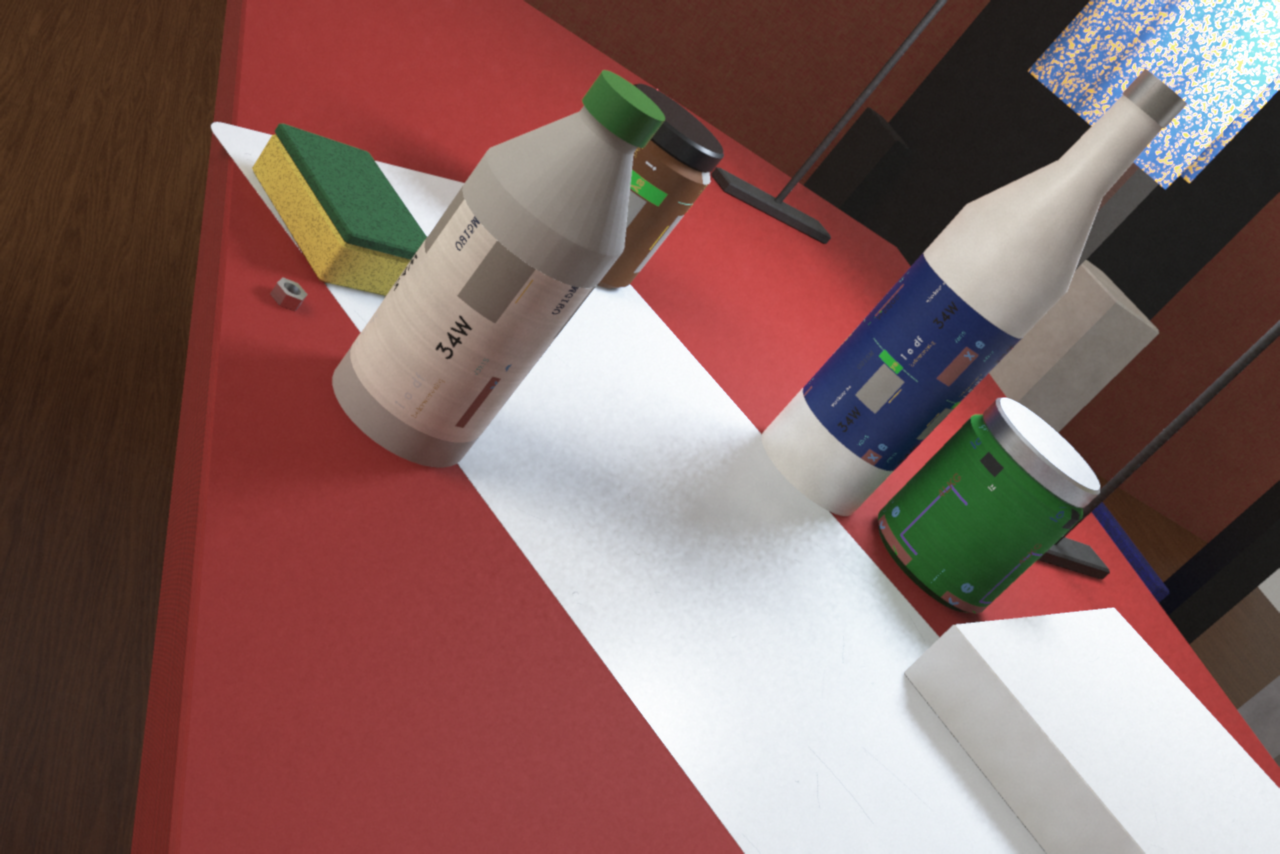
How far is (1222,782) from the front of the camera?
0.745 meters

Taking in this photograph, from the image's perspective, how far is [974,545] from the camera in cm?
76.8

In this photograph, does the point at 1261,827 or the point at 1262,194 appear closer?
the point at 1261,827

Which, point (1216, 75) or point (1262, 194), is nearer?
point (1216, 75)

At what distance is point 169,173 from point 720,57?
1.953 metres

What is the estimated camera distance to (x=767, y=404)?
2.846 feet

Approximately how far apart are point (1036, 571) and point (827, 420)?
28.9 cm

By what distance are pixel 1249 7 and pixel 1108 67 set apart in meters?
0.111

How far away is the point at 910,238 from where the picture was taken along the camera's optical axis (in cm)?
317.1

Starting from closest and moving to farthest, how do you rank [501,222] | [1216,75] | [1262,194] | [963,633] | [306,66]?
[501,222]
[963,633]
[306,66]
[1216,75]
[1262,194]

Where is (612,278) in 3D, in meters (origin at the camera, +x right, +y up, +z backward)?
(-0.017, 0.094, -0.825)

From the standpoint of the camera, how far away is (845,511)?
79.7 cm

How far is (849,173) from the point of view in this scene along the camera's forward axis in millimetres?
3385

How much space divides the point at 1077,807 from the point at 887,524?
22.5 cm

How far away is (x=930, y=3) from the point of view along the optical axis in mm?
3741

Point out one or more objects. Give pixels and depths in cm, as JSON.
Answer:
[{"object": "nut", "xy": [288, 294], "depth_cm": 56.2}, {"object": "bottle", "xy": [956, 312], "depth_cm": 73.0}]

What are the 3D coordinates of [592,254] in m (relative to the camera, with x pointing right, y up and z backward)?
(-0.018, 0.066, -0.498)

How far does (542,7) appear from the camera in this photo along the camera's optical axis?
3544mm
